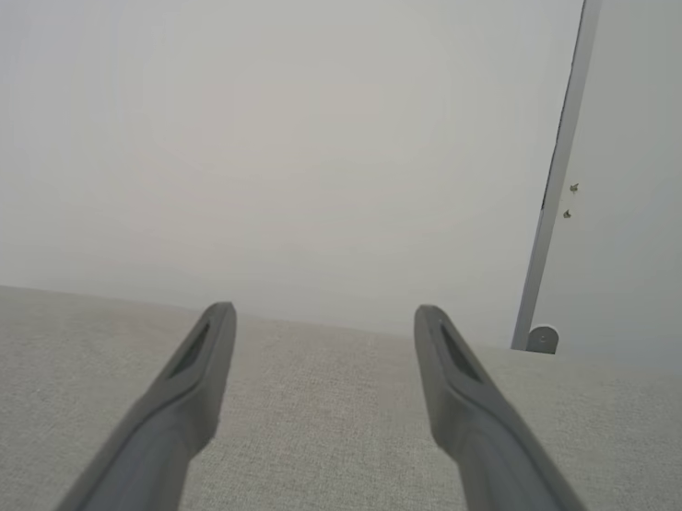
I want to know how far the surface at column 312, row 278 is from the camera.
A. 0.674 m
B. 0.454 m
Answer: A
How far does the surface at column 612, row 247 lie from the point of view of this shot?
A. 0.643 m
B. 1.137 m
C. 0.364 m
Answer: A
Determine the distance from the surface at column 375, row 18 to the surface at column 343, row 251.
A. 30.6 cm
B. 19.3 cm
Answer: A
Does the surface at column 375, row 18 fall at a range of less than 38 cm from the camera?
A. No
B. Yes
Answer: A
